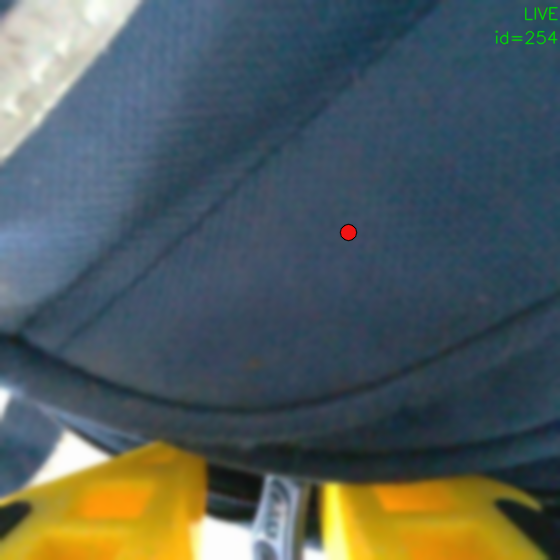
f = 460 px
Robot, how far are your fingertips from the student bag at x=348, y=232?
Approximately 5.5 cm.

